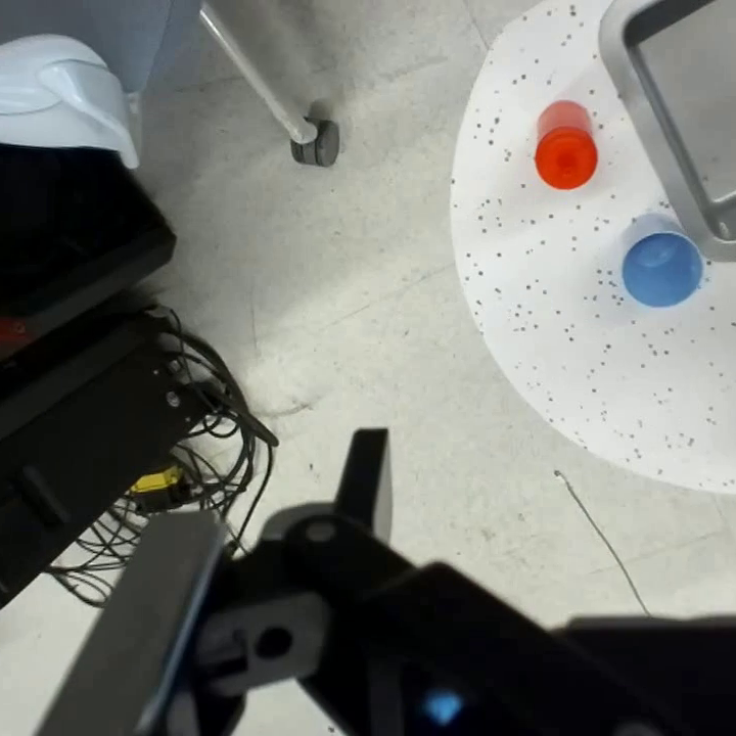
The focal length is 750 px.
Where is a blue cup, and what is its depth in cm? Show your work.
Location: (661, 262)
Edges: (629, 291), (684, 235)
Span in pixels = sqrt((684 - 629)^2 + (291 - 235)^2) = 78 px
True span: about 4.4 cm
Distance from the camera = focal length * true span / span in pixels = 750 * 4.4 / 78 = 42.3 cm
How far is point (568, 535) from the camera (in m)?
1.302
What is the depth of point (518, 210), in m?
0.521
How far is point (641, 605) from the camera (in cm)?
134.2
